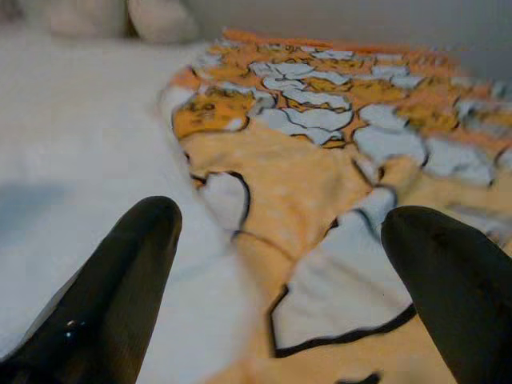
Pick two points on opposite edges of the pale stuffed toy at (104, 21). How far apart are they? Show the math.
Real span ≈ 43.8 cm
Edge pixels: (49, 21), (194, 21)
Span in pixels = 194 - 49 = 145 px
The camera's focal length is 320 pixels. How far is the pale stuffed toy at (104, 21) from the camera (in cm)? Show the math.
Distance from the camera = focal length * real span / span in pixels = 320 * 43.8 / 145 = 96.7 cm
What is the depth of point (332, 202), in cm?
29.8
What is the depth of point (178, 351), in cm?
20.7
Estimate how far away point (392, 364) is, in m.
0.163
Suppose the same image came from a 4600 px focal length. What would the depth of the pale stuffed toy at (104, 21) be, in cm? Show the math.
Distance from the camera = focal length * real span / span in pixels = 4600 * 43.8 / 145 = 1389.5 cm
